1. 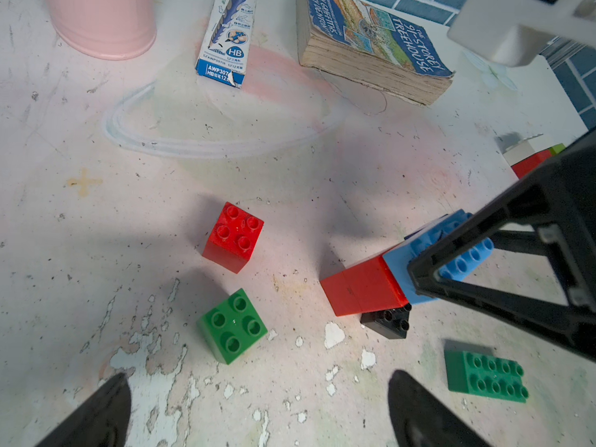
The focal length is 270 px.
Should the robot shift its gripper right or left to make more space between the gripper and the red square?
right
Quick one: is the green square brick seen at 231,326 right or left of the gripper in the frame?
left
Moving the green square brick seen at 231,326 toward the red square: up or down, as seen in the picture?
up
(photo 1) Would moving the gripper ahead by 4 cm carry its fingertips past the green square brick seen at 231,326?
no
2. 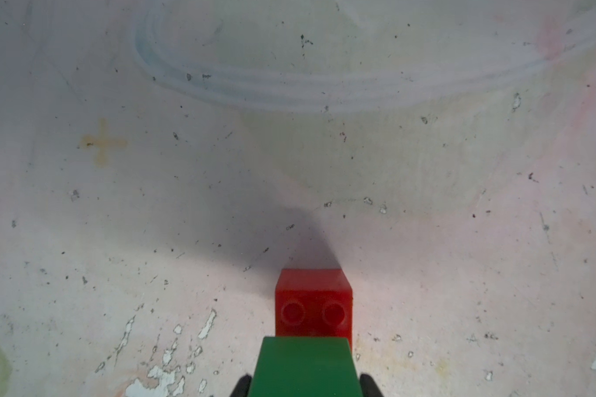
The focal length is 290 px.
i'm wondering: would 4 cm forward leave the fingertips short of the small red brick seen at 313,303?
no
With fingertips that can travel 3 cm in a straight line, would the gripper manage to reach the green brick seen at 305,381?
yes
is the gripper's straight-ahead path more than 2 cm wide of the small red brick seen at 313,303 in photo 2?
no
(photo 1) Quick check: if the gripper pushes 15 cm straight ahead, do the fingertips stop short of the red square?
no
